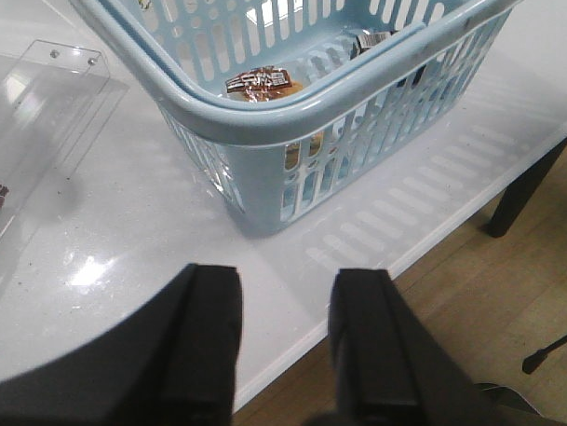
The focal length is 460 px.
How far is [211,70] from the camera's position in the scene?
0.445 meters

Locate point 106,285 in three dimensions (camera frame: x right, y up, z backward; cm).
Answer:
(-14.3, -5.8, -37.6)

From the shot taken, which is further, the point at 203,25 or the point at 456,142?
the point at 456,142

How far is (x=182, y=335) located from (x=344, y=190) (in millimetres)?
337

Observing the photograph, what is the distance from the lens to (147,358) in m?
0.076

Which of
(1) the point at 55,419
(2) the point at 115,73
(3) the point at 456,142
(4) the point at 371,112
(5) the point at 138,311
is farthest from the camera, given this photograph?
(2) the point at 115,73

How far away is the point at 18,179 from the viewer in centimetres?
43.2

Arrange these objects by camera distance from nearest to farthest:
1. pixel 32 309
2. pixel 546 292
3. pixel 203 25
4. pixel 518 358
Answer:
1. pixel 32 309
2. pixel 203 25
3. pixel 518 358
4. pixel 546 292

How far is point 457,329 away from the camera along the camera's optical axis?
1121 millimetres

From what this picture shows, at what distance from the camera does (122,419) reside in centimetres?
6.6

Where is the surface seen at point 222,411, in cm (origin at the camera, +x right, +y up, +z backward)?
(-1.0, -3.2, -7.7)

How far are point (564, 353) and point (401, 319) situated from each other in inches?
48.00

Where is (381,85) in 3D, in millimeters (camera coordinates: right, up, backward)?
(53, 69, -244)

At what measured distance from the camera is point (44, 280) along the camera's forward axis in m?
0.380

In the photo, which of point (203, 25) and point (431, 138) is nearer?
point (203, 25)

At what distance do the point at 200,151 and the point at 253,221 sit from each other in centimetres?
7.1

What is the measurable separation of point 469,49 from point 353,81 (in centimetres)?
17.6

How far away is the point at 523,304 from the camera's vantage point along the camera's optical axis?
114.9cm

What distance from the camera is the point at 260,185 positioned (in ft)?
1.023

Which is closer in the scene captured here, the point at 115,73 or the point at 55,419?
the point at 55,419

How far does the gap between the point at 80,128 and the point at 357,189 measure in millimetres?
284

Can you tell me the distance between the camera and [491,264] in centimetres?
120.4

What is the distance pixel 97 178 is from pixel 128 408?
398 millimetres
